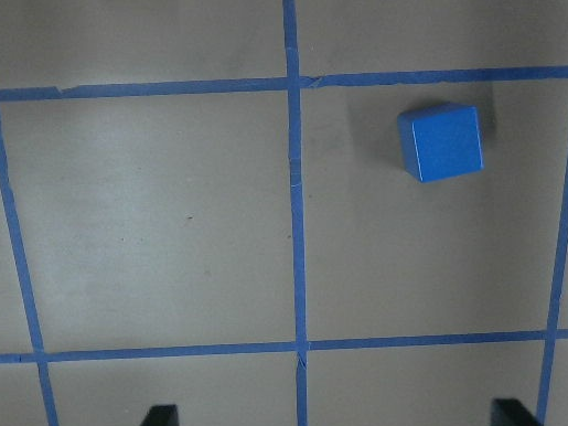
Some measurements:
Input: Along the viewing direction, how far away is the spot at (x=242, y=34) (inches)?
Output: 16.1
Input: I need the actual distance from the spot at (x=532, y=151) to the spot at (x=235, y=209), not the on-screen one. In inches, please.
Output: 10.2
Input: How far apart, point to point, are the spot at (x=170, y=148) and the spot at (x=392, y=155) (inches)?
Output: 7.3
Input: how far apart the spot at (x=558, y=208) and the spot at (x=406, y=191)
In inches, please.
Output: 5.4
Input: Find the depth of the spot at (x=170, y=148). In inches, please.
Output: 17.0
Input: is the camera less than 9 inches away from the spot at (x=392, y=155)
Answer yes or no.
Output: no
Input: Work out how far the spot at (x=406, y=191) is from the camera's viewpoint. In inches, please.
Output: 17.4
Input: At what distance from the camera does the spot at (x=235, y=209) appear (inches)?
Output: 17.6
